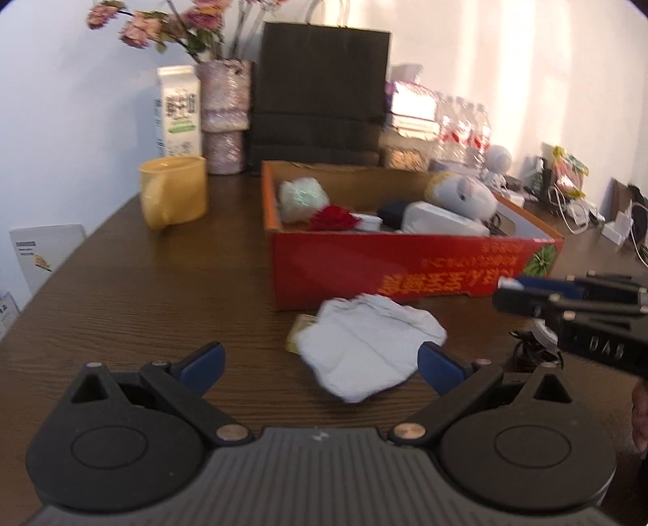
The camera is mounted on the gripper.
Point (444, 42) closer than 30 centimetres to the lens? no
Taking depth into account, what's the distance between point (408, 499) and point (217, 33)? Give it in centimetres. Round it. 63 centimetres
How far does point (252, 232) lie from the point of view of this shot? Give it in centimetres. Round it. 37 centimetres
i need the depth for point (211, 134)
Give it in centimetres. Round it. 54 centimetres
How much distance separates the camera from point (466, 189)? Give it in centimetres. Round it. 31 centimetres
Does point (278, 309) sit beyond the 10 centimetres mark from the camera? yes
